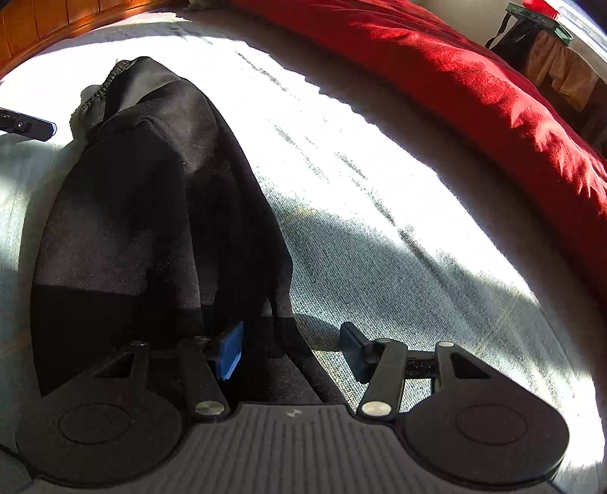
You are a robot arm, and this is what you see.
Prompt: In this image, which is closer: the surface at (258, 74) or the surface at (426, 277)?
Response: The surface at (426, 277).

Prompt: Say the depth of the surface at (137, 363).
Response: Its depth is about 70 mm.

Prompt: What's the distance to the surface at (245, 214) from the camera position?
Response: The camera is 163 mm from the surface at (245, 214).

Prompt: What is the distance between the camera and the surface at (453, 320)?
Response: I'd say 176 mm.

